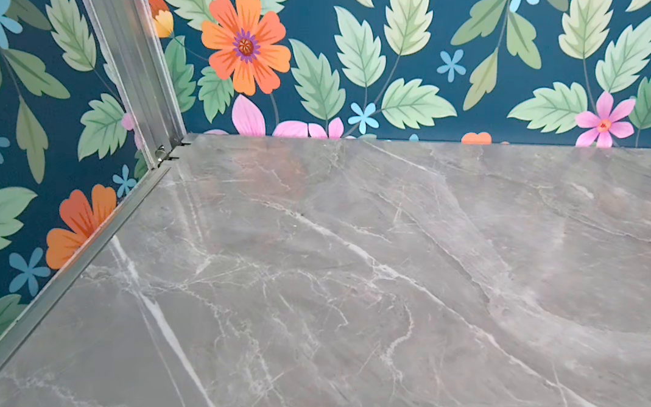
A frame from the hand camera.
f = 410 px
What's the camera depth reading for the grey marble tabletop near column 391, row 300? The depth is 24.9 cm.
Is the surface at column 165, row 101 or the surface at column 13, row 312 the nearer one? the surface at column 13, row 312
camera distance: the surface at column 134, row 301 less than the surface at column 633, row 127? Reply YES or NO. YES
